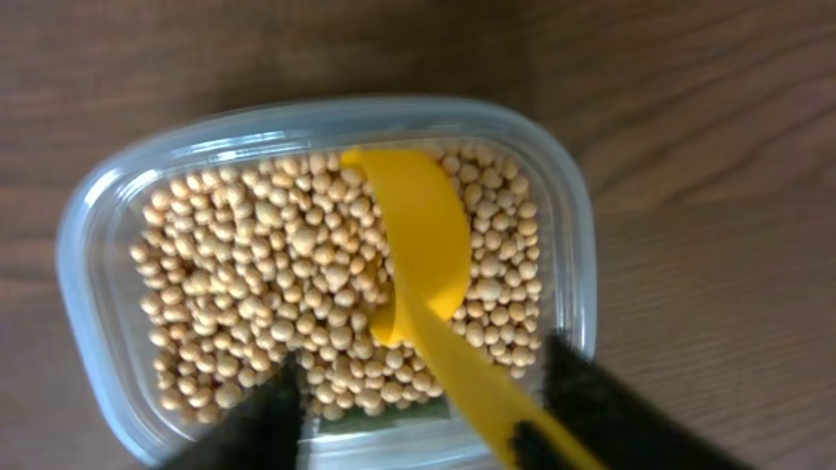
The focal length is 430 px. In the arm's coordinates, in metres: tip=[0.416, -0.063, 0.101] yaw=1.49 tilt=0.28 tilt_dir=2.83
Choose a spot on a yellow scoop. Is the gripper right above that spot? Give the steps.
Yellow scoop: pixel (425, 219)
Where the gripper would land: (406, 329)
Error right in the picture ≈ 0.004 m
Error up in the picture ≈ 0.033 m
Picture right, in the arm's axes = (cos(yaw), sin(yaw)) = (cos(1.49), sin(1.49)) = (0.081, 0.997)
Picture up, in the arm's axes = (-sin(yaw), cos(yaw)) = (-0.997, 0.081)
Move = error right * picture right + error up * picture up = 0.004 * (0.081, 0.997) + 0.033 * (-0.997, 0.081) = (-0.033, 0.007) m
Goal = tip + move = (0.416, -0.063) + (-0.033, 0.007) = (0.383, -0.056) m
Distance to move = sqrt((-0.033)^2 + 0.007^2) = 0.034 m
Lined up (within 0.02 m)? 0.034 >= 0.02, so no
